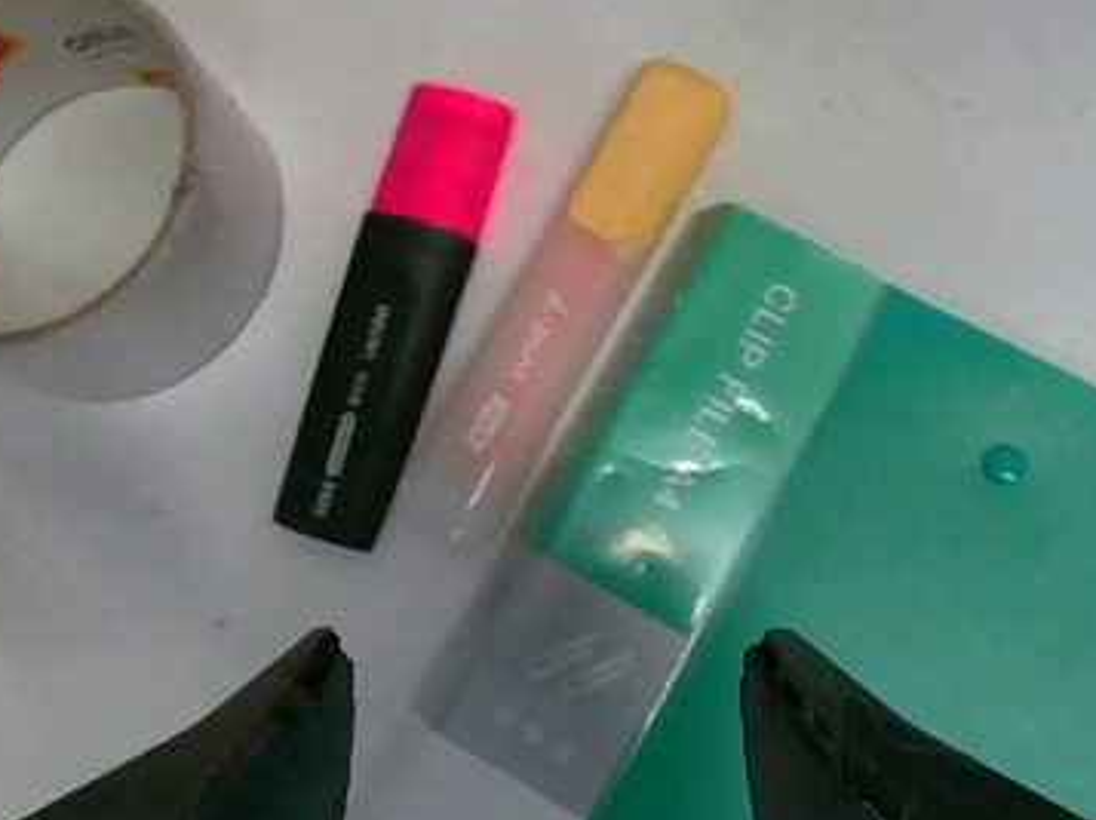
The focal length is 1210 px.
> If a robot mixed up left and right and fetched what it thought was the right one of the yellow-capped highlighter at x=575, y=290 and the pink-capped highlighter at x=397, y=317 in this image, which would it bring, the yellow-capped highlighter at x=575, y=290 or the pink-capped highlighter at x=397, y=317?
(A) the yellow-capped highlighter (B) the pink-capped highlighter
B
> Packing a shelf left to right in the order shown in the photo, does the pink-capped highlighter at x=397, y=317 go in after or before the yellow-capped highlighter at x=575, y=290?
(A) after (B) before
B
